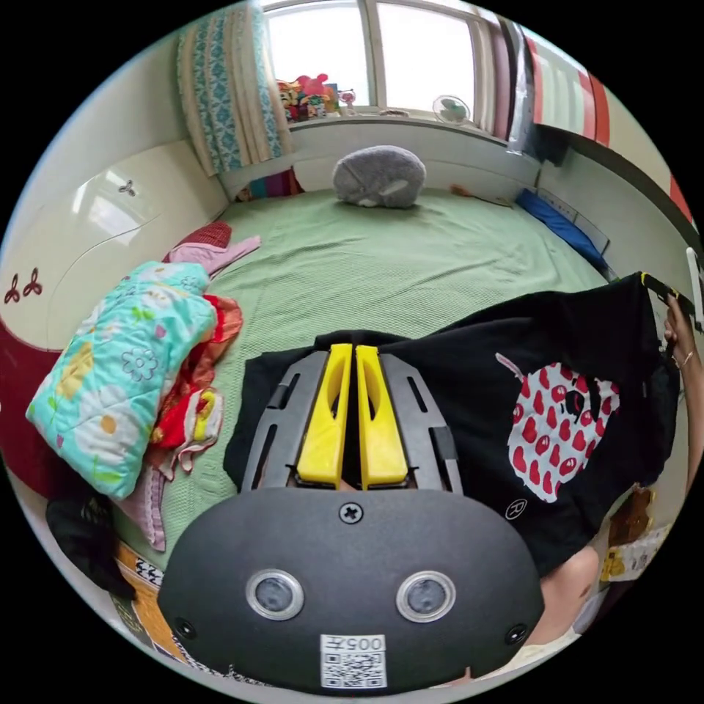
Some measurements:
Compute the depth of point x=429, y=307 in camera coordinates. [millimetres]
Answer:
Roughly 448 millimetres
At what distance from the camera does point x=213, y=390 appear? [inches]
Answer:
Roughly 14.1 inches
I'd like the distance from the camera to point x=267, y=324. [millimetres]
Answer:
Roughly 463 millimetres
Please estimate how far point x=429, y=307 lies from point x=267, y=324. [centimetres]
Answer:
Roughly 38.3 centimetres
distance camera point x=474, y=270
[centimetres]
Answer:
Roughly 53.5 centimetres
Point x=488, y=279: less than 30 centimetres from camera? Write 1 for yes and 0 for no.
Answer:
0
